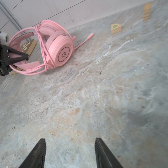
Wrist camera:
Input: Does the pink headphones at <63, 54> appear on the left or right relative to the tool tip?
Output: left
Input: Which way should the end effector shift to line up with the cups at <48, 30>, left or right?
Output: left
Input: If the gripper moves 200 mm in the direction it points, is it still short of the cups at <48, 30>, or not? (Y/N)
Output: Y
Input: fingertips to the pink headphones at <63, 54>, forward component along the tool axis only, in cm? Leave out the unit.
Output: 27.8
